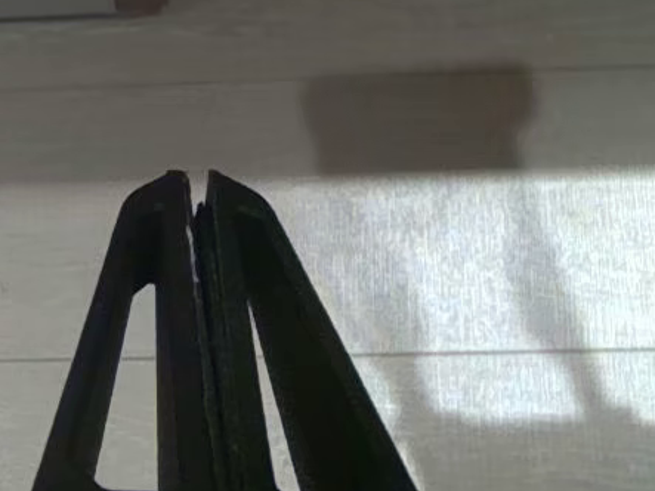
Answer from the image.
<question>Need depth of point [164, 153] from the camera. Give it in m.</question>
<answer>about 0.662 meters</answer>
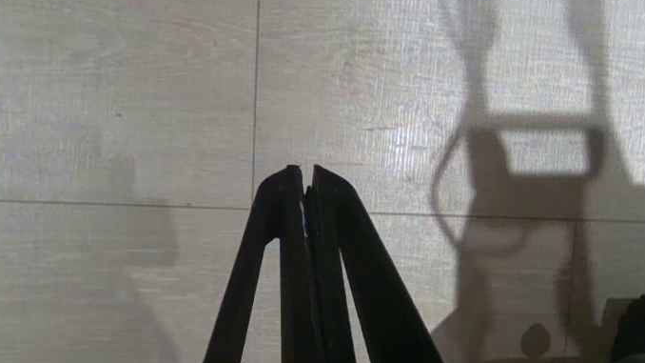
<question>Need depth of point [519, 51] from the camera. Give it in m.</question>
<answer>about 0.551 meters</answer>
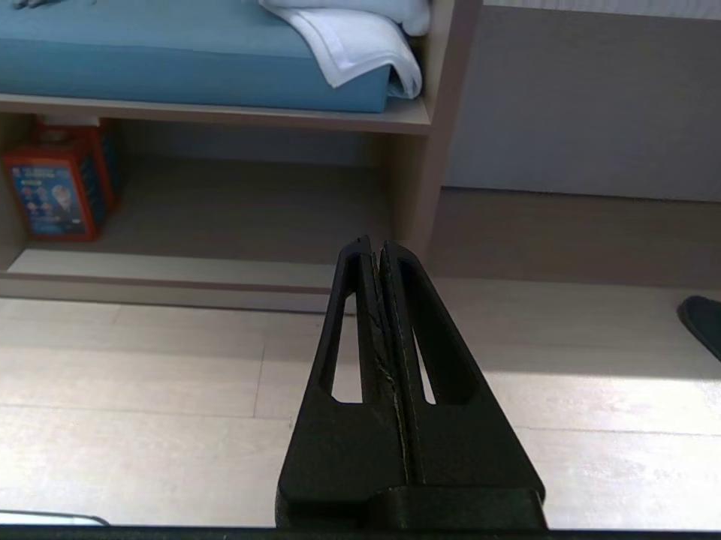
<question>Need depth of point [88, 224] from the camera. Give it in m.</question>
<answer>about 0.970 meters</answer>
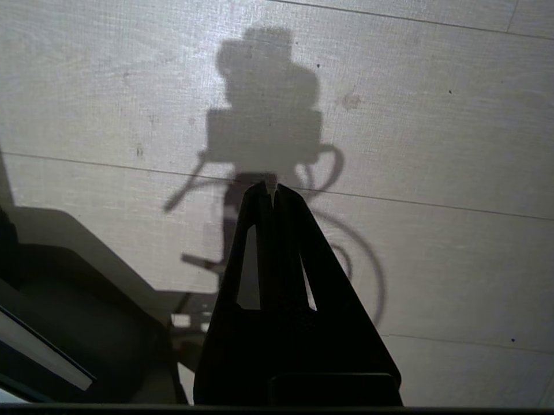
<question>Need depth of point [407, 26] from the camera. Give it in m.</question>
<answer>about 0.399 meters</answer>
